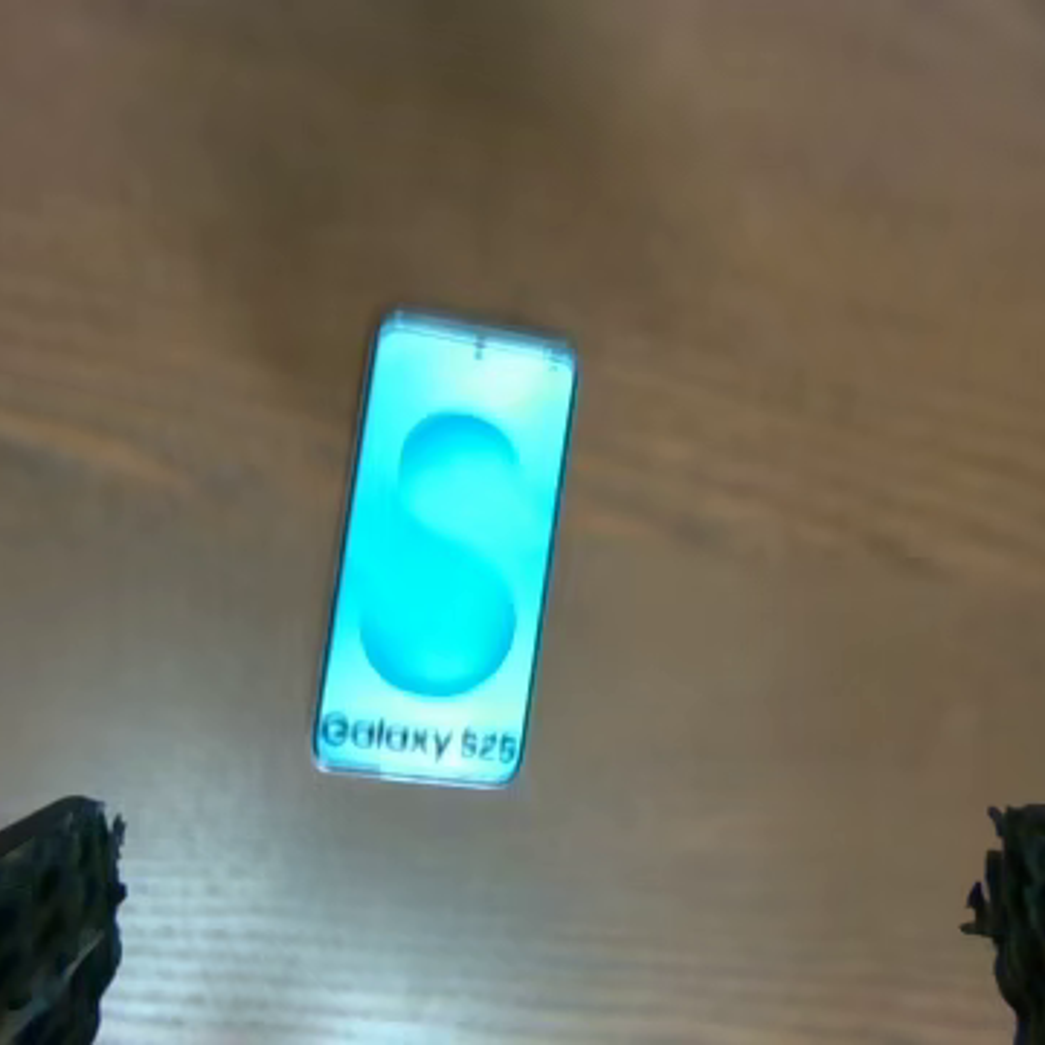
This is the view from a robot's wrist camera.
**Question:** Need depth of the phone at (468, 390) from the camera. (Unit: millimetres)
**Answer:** 311 mm

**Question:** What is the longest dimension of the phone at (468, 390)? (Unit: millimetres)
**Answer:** 150 mm

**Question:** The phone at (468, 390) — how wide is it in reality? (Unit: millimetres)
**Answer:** 69 mm

